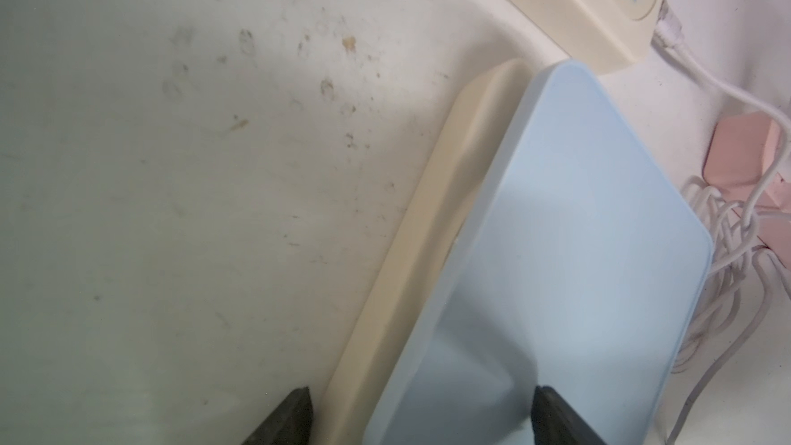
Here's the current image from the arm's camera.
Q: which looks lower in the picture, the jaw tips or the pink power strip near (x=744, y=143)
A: The jaw tips are lower in the picture.
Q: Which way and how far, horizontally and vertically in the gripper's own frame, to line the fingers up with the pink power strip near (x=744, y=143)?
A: Shift 19.2 cm right and 5.2 cm up.
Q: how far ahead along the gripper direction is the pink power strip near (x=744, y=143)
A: 12.1 cm.
